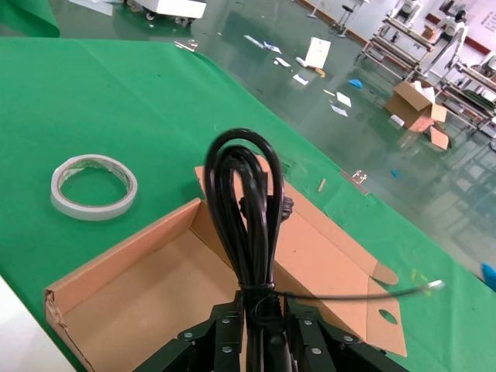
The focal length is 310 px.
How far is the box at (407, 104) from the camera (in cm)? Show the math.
Real span ≈ 59.0 cm
Opposite edges: (393, 95), (432, 122)
Span in pixels = √((432 − 393)² + (122 − 95)²) = 47 px
Distance = focal length × real span ÷ span in pixels = 310 × 59.0 ÷ 47 = 389.1 cm
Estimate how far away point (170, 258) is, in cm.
33.9
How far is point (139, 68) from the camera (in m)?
0.598
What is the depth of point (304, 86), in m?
3.395
